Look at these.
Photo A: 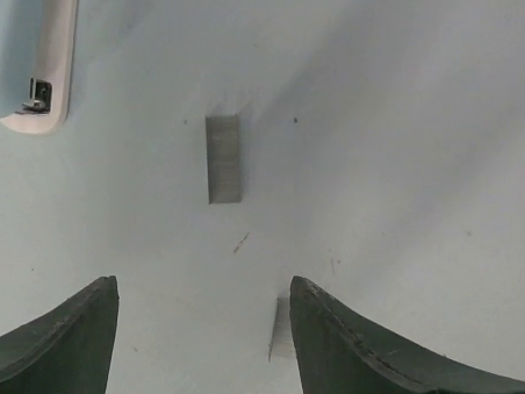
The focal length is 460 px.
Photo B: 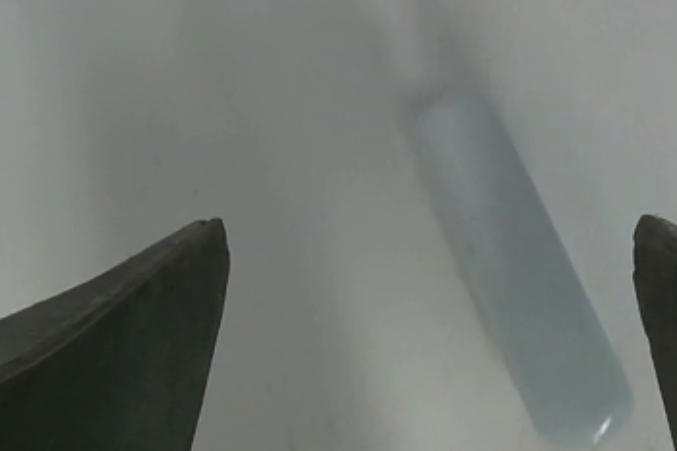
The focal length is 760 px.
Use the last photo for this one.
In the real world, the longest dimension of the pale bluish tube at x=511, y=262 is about 12 centimetres.
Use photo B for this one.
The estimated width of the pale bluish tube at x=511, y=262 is 3 centimetres.
